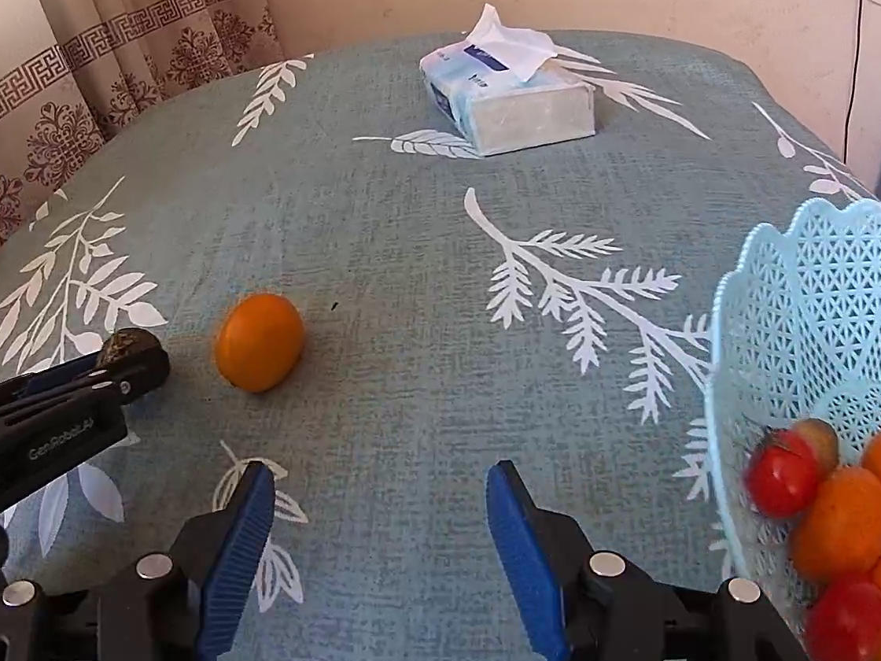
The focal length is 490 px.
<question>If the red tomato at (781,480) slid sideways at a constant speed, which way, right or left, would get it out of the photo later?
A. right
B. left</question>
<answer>B</answer>
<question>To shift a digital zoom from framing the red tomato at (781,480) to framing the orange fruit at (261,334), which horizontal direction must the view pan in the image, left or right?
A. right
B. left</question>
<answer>B</answer>
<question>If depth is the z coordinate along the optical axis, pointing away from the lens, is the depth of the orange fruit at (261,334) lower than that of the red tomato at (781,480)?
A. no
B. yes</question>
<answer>A</answer>
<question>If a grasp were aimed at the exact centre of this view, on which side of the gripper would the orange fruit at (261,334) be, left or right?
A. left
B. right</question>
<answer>A</answer>
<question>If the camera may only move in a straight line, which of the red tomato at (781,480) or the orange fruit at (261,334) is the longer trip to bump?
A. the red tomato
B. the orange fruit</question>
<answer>B</answer>
